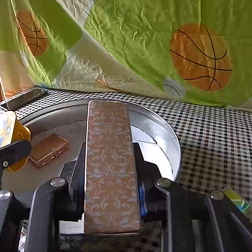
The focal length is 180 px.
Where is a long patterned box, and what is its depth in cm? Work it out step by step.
Location: (110, 163)
Endpoints: (85, 168), (136, 168)
Size in pixels = 136 - 85 = 51 px
True size ≈ 2.4 cm
Distance from the camera = focal length · true size / size in pixels = 180 · 2.4 / 51 = 8.5 cm
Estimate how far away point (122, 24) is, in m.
0.411
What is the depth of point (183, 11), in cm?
33.5
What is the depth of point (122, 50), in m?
0.452
